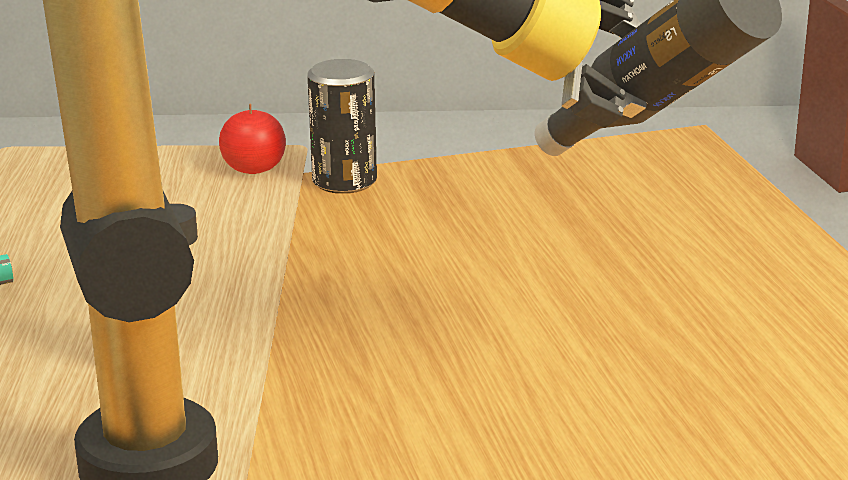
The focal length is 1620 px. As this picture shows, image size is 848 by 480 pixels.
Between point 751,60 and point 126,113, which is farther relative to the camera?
point 751,60

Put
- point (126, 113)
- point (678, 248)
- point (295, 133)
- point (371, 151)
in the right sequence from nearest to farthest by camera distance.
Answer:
point (126, 113) → point (678, 248) → point (371, 151) → point (295, 133)

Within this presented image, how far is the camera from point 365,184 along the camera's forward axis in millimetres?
1624

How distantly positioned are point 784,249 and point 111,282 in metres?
0.692

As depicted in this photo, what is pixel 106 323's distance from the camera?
43.72 inches

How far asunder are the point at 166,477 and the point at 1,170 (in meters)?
0.641

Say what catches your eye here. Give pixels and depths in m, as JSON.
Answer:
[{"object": "bottle", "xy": [669, 59], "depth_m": 1.131}]

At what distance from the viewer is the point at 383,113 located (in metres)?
4.020

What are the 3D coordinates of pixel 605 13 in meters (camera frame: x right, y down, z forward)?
(0.132, -0.165, 1.182)

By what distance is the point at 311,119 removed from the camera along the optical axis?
1.604 meters

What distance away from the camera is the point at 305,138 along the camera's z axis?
12.743 ft

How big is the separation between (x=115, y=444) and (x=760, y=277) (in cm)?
61.2

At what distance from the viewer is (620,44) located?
46.21 inches

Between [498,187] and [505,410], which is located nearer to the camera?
[505,410]

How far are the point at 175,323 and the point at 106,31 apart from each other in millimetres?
227

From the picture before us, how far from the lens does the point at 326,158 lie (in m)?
1.606

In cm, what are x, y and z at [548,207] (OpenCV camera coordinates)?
(12.2, -3.2, 159.0)

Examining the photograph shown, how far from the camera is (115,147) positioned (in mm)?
1049
